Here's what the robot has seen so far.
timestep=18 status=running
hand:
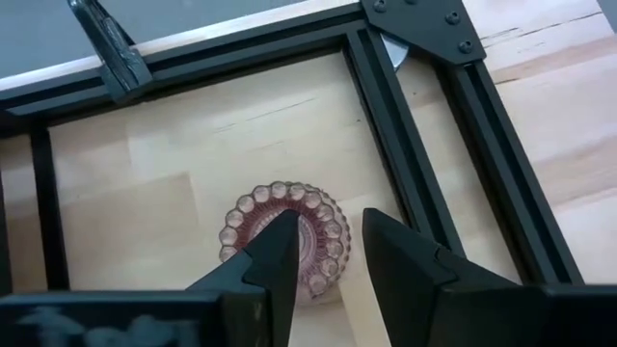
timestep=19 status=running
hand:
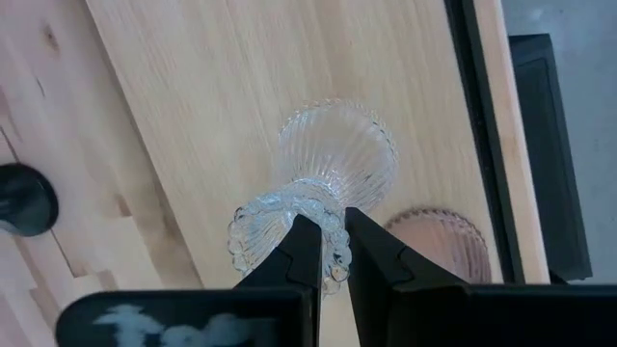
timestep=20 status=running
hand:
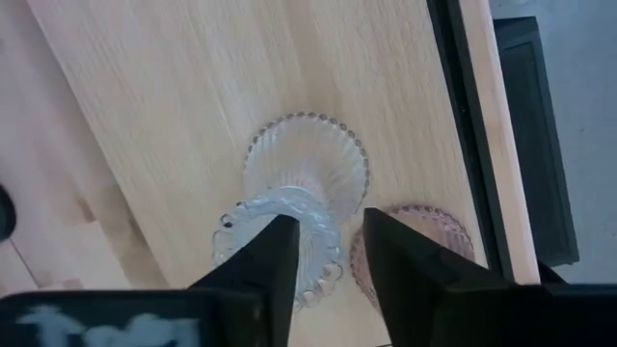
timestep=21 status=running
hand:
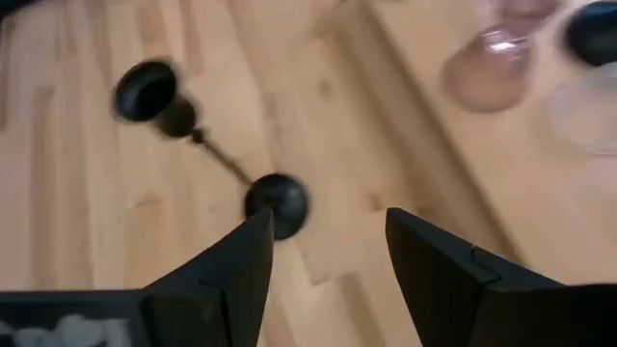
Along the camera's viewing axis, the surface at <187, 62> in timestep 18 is 23 cm out.
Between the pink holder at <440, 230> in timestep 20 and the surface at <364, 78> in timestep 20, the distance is 9 cm.
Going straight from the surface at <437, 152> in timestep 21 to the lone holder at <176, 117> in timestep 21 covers 25 cm.
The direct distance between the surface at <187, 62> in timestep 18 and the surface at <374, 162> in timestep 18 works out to 16 cm.
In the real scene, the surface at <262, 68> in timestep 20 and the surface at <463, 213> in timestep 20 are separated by 13 cm, point to point.
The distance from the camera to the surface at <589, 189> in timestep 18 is 23 cm.
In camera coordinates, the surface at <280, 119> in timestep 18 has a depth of 23 cm.
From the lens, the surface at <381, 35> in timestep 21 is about 37 cm away.
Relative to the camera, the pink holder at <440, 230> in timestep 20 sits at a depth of 17 cm.
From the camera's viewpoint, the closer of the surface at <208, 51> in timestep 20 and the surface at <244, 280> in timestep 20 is the surface at <244, 280> in timestep 20.
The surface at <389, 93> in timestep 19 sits 18 cm from the camera.
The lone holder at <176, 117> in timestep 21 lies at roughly 14 cm from the camera.
